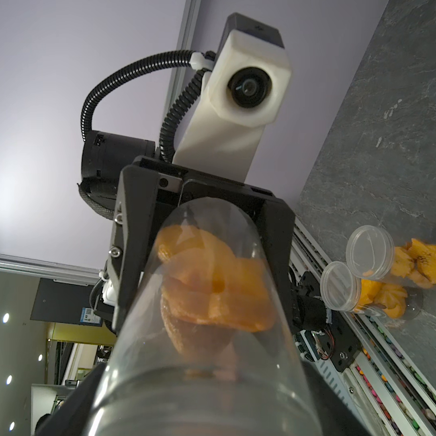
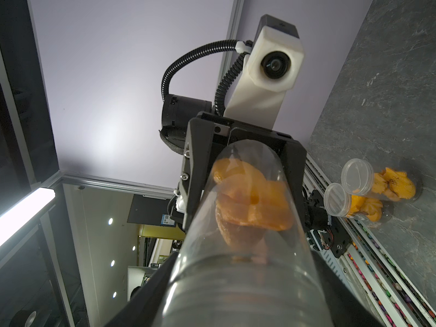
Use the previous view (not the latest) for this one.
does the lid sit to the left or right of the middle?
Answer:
right
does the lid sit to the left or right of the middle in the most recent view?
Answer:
right
